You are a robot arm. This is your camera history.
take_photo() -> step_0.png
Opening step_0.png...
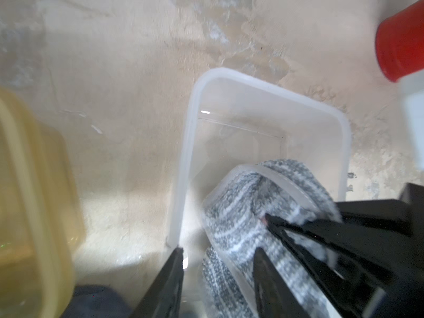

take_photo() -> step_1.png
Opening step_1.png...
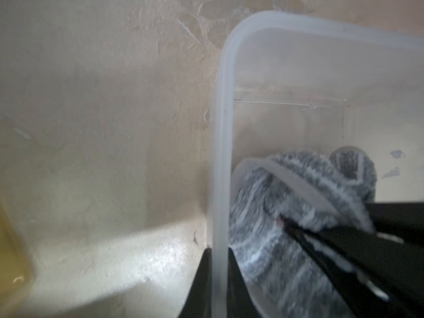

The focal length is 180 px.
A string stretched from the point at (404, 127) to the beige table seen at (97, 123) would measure twenty-seven centimetres.
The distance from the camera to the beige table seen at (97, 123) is eleven centimetres.
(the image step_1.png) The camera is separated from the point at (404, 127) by seventeen centimetres.
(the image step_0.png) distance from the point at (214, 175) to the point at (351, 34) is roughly twenty-six centimetres
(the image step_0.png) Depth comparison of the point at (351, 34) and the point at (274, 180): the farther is the point at (351, 34).
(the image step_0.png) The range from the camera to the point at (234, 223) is fourteen centimetres.
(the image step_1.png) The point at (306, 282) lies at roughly ten centimetres from the camera.
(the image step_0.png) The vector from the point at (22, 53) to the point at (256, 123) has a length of twenty centimetres.
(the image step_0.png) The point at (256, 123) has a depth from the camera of nineteen centimetres.
